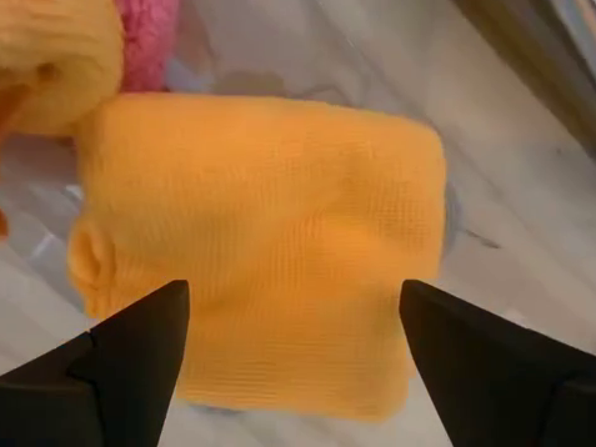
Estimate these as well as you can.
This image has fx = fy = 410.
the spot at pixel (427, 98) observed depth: 6.3 in
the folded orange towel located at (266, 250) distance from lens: 5.0 in
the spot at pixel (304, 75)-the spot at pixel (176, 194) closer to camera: the spot at pixel (176, 194)
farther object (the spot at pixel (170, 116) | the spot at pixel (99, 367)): the spot at pixel (170, 116)
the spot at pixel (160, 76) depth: 5.2 in
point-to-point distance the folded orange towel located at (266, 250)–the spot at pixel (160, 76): 2.7 in
